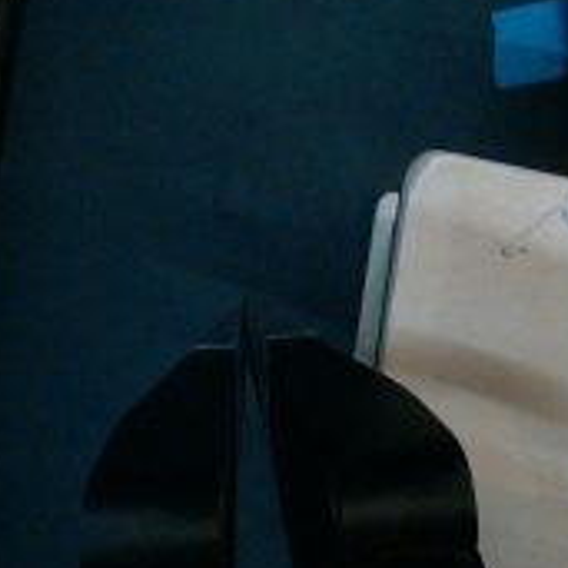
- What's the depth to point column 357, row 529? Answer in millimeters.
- about 73 millimeters
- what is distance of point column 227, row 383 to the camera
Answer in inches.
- about 3.9 inches
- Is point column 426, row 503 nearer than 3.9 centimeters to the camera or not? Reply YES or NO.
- NO
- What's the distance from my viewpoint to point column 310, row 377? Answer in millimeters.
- about 101 millimeters
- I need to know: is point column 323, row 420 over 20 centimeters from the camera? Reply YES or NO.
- NO
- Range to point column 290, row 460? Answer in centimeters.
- about 11.5 centimeters
